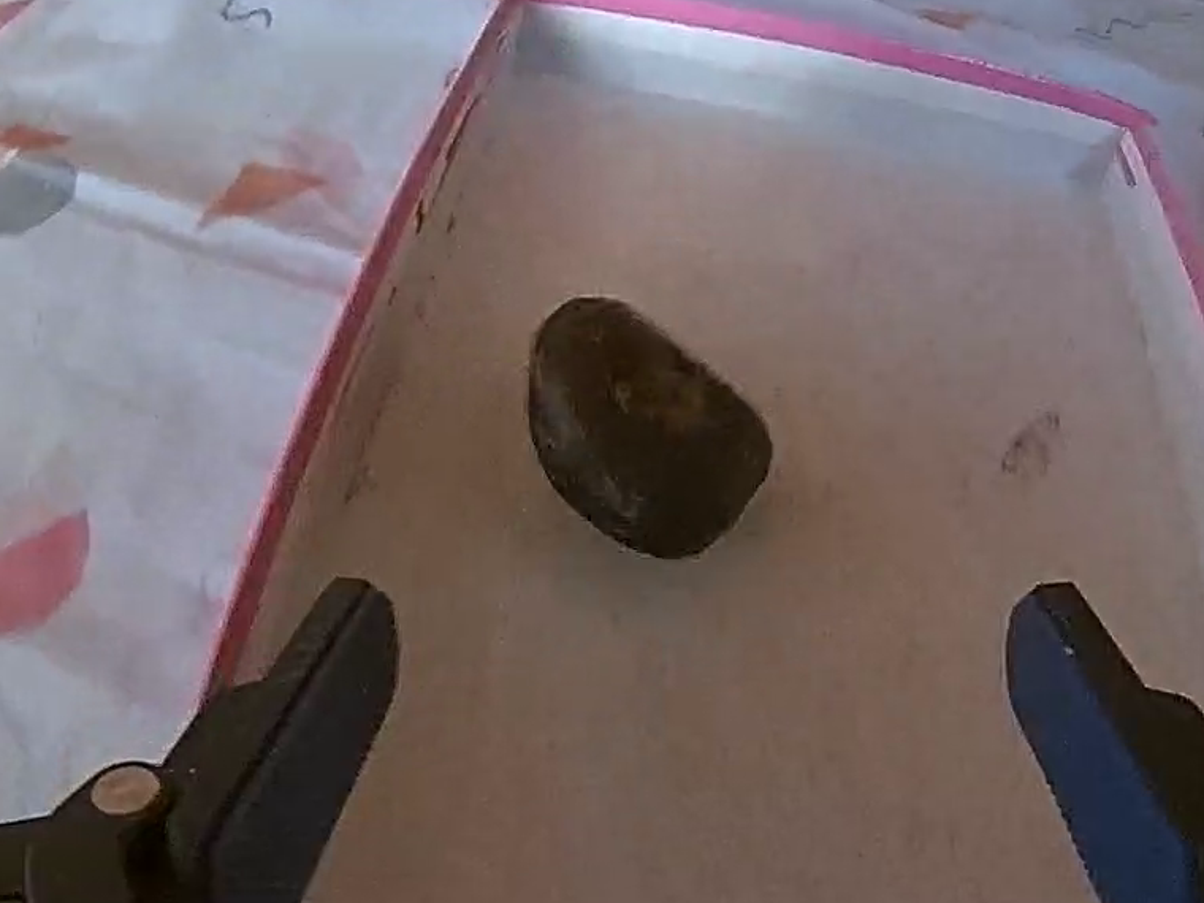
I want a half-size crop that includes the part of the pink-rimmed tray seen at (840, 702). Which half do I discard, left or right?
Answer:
Left
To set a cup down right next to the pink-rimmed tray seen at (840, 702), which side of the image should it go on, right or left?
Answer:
Right
